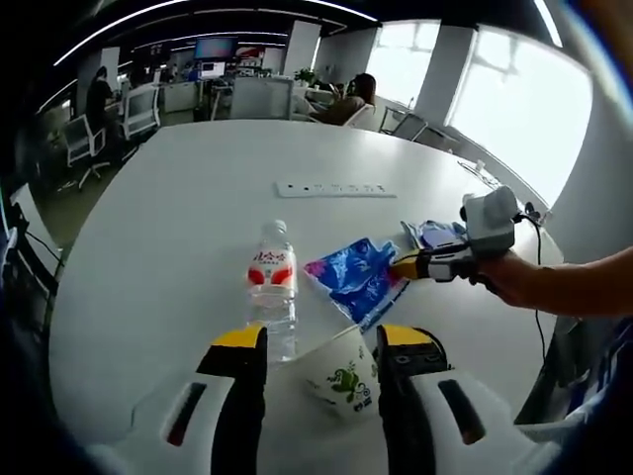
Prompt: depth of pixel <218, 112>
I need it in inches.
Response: 101.0 inches

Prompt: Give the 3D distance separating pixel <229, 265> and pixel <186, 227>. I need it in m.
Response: 0.113 metres

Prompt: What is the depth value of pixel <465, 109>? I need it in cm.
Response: 184.8 centimetres

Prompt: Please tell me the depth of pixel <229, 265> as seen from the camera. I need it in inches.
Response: 10.1 inches

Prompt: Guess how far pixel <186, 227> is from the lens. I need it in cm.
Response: 28.4 centimetres

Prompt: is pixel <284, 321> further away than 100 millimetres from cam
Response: yes

